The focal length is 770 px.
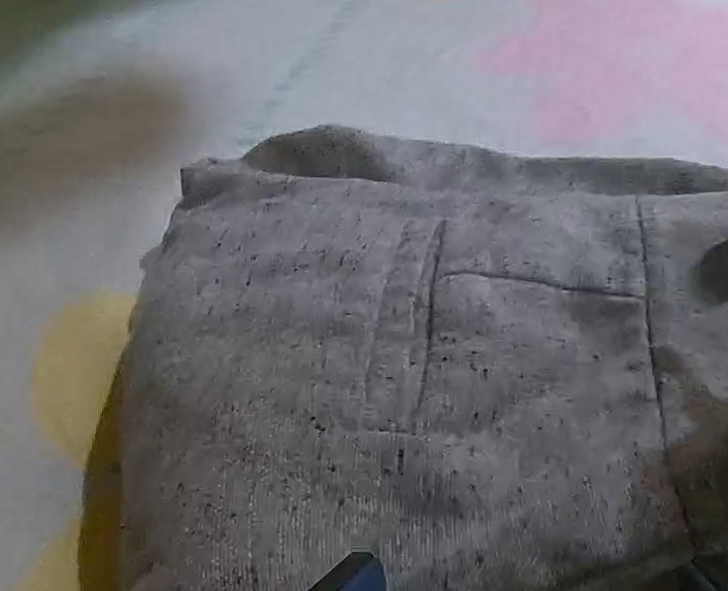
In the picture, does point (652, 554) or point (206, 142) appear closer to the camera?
point (652, 554)

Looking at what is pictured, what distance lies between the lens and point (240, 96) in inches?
17.56

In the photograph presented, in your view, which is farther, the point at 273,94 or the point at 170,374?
the point at 273,94

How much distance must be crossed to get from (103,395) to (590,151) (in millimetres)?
249

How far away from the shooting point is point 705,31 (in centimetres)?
50.4

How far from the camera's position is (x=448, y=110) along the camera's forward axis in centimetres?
40.6

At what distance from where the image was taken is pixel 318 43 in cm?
50.6

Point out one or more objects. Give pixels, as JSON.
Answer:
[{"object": "folded grey pants", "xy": [439, 369]}]

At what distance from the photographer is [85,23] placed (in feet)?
2.105

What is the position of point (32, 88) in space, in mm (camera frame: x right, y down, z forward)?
(-257, -160, 526)

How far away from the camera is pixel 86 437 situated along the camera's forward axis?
24.4cm

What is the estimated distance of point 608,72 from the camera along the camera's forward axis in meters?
0.438

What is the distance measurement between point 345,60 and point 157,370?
32.3cm

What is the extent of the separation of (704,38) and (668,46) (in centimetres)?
4.2

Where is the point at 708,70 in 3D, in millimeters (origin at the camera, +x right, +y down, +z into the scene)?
(215, -153, 445)

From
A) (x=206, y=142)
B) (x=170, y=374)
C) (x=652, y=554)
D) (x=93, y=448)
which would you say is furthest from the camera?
(x=206, y=142)

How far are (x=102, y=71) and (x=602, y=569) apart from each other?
505 mm

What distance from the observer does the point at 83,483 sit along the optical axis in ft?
0.748
